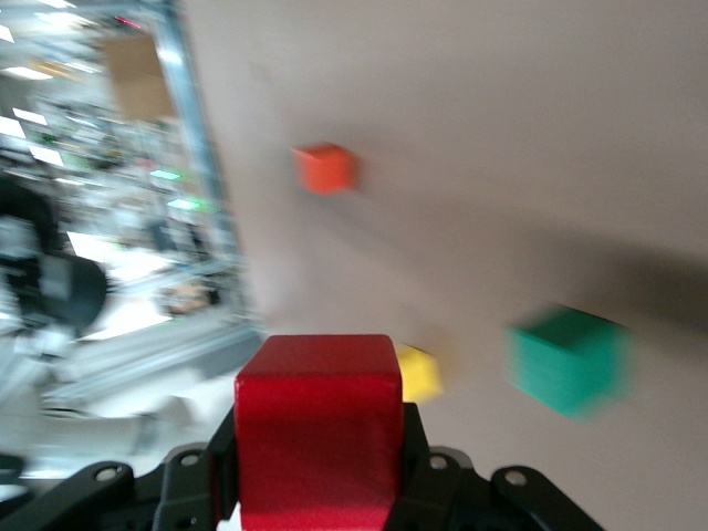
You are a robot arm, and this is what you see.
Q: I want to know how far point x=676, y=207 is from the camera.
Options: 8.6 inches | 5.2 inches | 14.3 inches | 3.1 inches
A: 8.6 inches
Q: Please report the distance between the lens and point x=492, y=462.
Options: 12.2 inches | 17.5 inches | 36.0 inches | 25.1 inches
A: 17.5 inches
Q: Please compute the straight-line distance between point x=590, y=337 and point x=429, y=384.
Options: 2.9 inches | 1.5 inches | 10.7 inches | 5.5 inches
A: 10.7 inches
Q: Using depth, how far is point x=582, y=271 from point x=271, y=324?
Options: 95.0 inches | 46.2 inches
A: 46.2 inches
